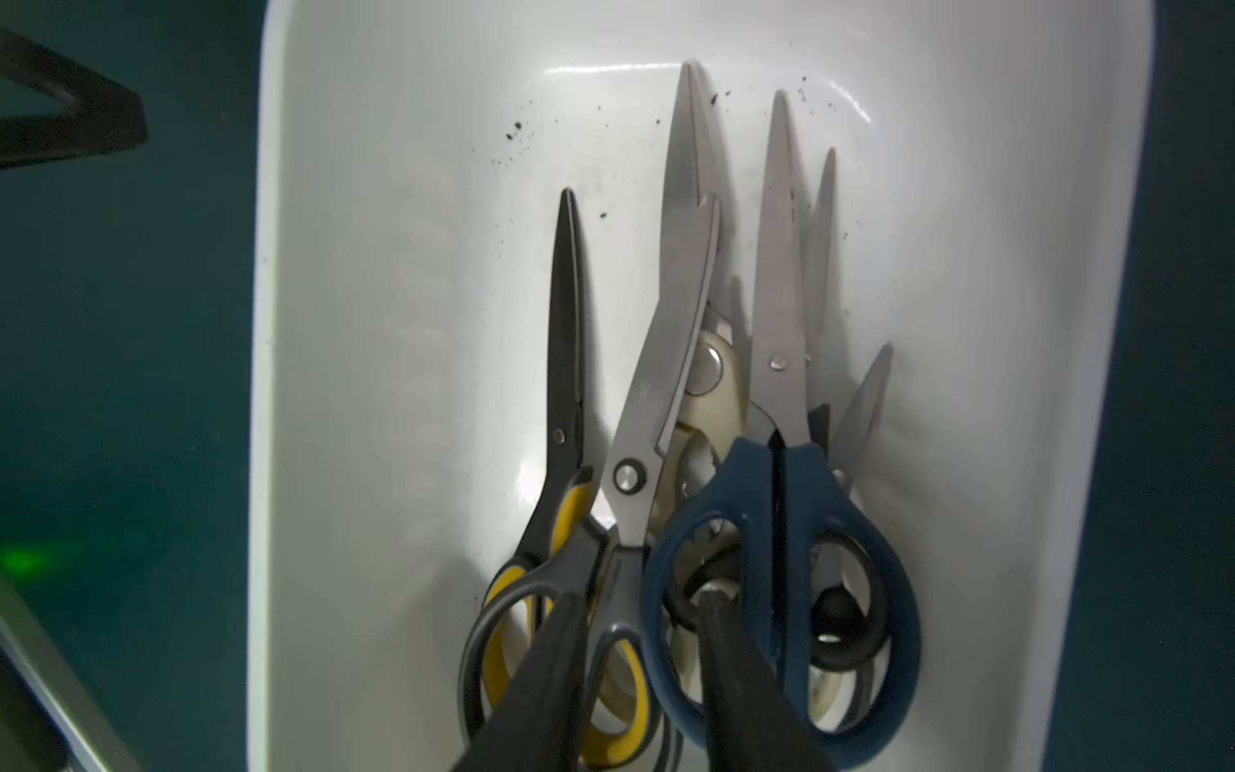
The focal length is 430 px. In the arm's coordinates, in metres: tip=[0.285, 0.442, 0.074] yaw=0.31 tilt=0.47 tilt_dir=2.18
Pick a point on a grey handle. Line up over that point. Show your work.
Grey handle: pixel (618, 628)
Spot straight below the gripper: (634, 576)
Gap right in the image ≈ -0.003 m
Gap up in the image ≈ -0.013 m
Image right, in the arm's axes = (cos(yaw), sin(yaw)) = (cos(0.31), sin(0.31)) = (0.952, 0.305)
Image up, in the arm's axes = (-sin(yaw), cos(yaw)) = (-0.305, 0.952)
Move = gap right × image right + gap up × image up = -0.003 × (0.952, 0.305) + (-0.013) × (-0.305, 0.952) = (0.001, -0.013) m
Goal = tip + move = (0.285, 0.442) + (0.001, -0.013) = (0.286, 0.429) m
Length of the move = √(0.001² + (-0.013)²) = 0.013 m
Lined up to begin with (within 0.02 m)? 0.013 < 0.02, so yes
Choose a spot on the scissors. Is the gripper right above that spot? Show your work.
Scissors: pixel (668, 320)
Spot straight below the gripper: (634, 576)
Gap right in the image ≈ 0.008 m
Gap up in the image ≈ 0.069 m
Image right, in the arm's axes = (cos(yaw), sin(yaw)) = (cos(0.31), sin(0.31)) = (0.952, 0.305)
Image up, in the arm's axes = (-sin(yaw), cos(yaw)) = (-0.305, 0.952)
Move = gap right × image right + gap up × image up = 0.008 × (0.952, 0.305) + 0.069 × (-0.305, 0.952) = (-0.013, 0.068) m
Goal = tip + move = (0.285, 0.442) + (-0.013, 0.068) = (0.272, 0.510) m
Length of the move = √((-0.013)² + 0.068²) = 0.069 m
Lined up (within 0.02 m)? 0.069 ≥ 0.02, so no
